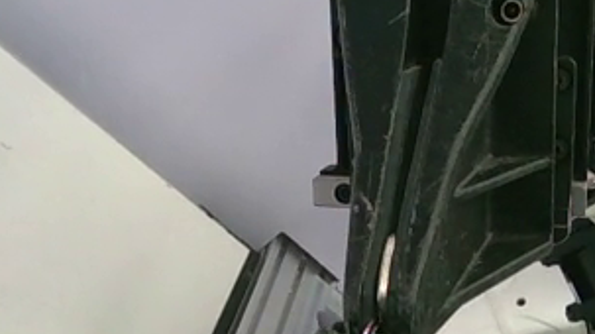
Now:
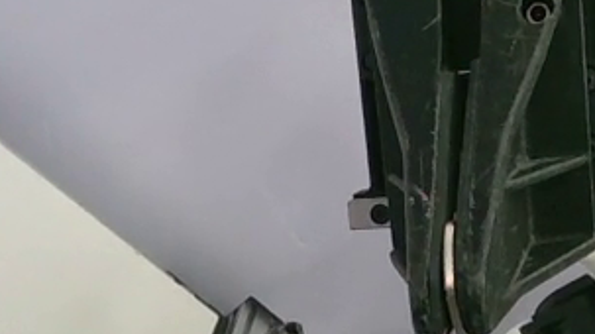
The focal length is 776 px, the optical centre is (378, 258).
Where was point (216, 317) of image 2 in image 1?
[247, 251]
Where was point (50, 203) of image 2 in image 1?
[84, 135]
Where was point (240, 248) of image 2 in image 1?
[271, 183]
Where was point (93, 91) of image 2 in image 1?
[125, 24]
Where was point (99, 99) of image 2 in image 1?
[131, 32]
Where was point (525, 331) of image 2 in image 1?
[546, 260]
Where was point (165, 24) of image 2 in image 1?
out of view
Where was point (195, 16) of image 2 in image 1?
out of view
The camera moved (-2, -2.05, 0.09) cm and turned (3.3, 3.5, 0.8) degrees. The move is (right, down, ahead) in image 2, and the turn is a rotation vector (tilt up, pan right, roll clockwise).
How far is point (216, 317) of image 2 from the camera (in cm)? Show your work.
In image 1: (247, 251)
Lens distortion: small
Without the rotation = (247, 251) rotated by (-3.3, -3.5, -0.8) degrees = (198, 298)
Disparity in y = 298 − 317 = -19 px
Pixels from centre = 298 − 258 = 40 px
Depth = (focal length × move down − pixels from centre × move ahead) / disparity = (776 × (-2.05) − 40 × 0.09) / (-19) = (-1590.8 − 3.6) / (-19) = -1594.4 / (-19) = 83.9 cm
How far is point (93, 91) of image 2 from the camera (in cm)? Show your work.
In image 1: (125, 24)
Lens distortion: small
Without the rotation = (125, 24) rotated by (-3.3, -3.5, -0.8) degrees = (73, 71)
Disparity in x = 73 − 93 = -20 px
Pixels from centre = 73 − 378 = -305 px
Depth = (focal length × move right − pixels from centre × move ahead) / disparity = (776 × (-2) − (-305) × 0.09) / (-20) = (-1552 − (-27.45)) / (-20) = -1524.55 / (-20) = 76.2 cm
